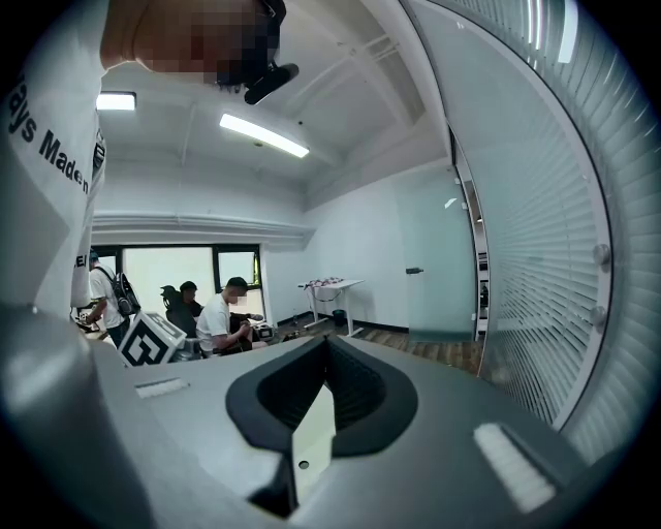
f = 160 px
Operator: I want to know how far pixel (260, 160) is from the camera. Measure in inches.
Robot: 97.4 inches.
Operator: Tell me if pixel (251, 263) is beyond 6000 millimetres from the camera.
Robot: No.
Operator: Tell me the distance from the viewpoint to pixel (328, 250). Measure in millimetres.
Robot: 3030 millimetres.
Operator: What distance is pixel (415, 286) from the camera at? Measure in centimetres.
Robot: 187.1 centimetres.
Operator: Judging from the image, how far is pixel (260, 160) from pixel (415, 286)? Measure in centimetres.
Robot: 329.3 centimetres.
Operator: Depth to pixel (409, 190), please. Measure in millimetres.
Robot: 1891 millimetres.
